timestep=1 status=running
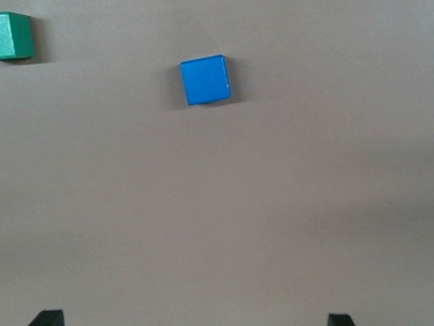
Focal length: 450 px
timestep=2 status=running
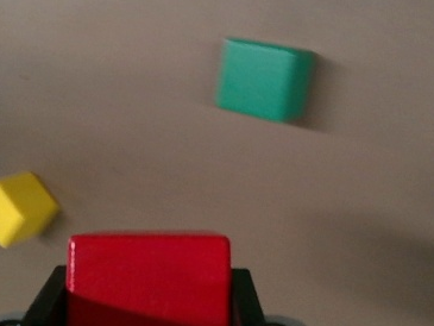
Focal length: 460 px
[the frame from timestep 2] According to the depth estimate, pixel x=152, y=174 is 41.0 cm from the camera.
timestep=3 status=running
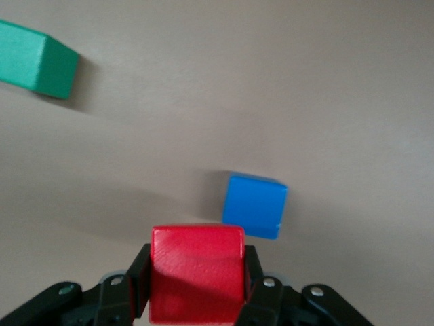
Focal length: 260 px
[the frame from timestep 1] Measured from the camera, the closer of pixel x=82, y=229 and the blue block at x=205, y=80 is the blue block at x=205, y=80.
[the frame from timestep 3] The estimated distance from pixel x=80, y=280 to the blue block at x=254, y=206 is 21.2 cm.
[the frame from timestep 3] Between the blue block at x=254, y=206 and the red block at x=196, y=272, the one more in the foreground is the red block.
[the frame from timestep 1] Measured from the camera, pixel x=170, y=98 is 56.1 cm away.
